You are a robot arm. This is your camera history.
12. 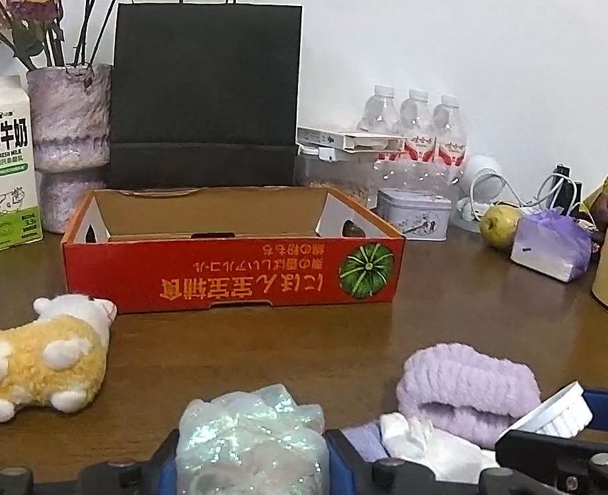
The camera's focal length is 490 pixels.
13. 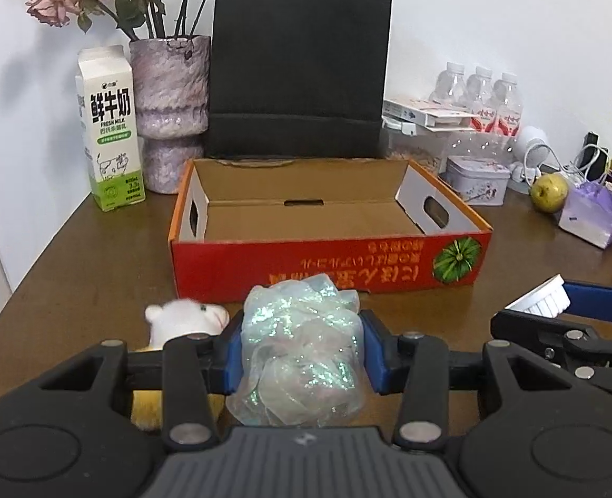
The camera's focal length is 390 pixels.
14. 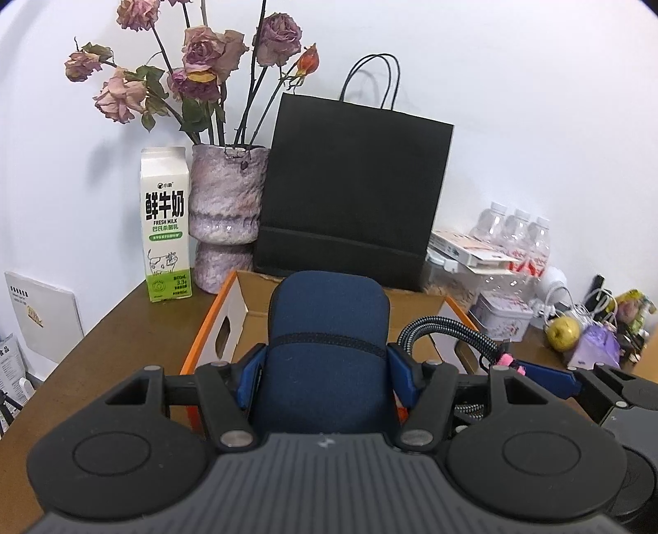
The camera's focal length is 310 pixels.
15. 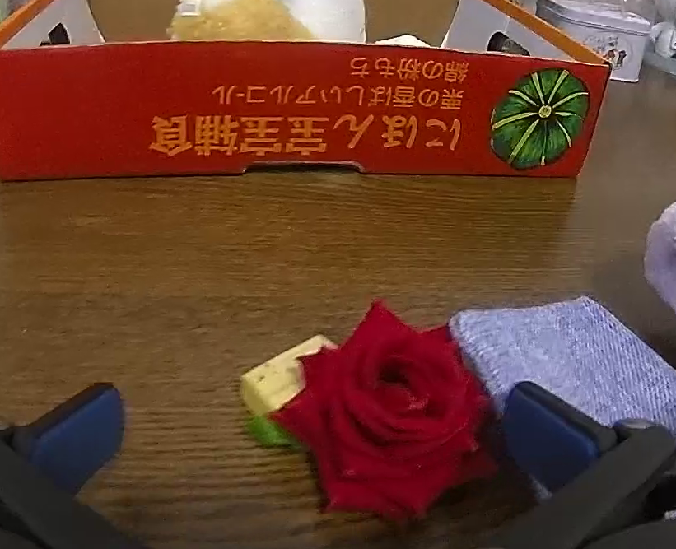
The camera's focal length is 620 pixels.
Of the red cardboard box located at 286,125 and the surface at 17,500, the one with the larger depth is the red cardboard box located at 286,125.
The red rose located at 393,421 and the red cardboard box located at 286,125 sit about 7.2 in from each other.
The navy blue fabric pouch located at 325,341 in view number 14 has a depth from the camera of 5.3 in.
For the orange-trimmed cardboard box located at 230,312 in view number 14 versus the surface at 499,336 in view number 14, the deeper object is the surface at 499,336 in view number 14.
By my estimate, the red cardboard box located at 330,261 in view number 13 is 14.5 in from the camera.
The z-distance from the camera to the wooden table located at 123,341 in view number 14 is 13.2 in.
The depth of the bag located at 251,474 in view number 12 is 4.5 in.
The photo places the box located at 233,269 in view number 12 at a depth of 17.6 in.
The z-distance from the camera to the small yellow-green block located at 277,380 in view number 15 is 7.1 in.
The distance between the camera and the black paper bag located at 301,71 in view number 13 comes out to 20.4 in.
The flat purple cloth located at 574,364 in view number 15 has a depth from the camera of 7.1 in.
